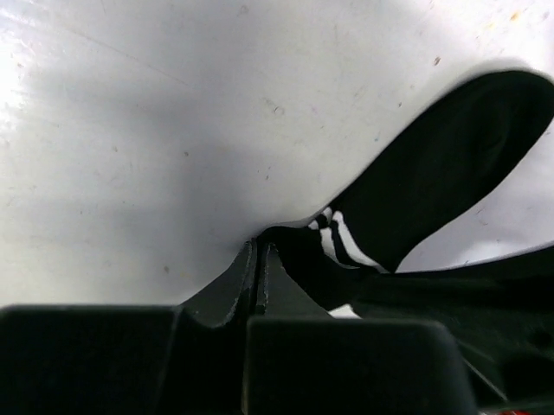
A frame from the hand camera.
Q: Of the spot at pixel column 273, row 131 and the spot at pixel column 123, row 86, which one is farther from the camera?
A: The spot at pixel column 273, row 131
Q: In this image, which is closer: the spot at pixel column 187, row 104 or the spot at pixel column 399, row 169?
A: The spot at pixel column 187, row 104
Q: Where along the depth axis is the spot at pixel column 322, row 99, counting from the camera?
A: 12.8 cm
Q: How much is the distance from the spot at pixel column 187, row 104 to the spot at pixel column 123, row 86?
A: 1.9 cm
Q: From the viewpoint of this shot, is the spot at pixel column 238, row 40 under 7 cm away?
A: No
Q: The spot at pixel column 380, row 26 — depth?
A: 12.3 cm
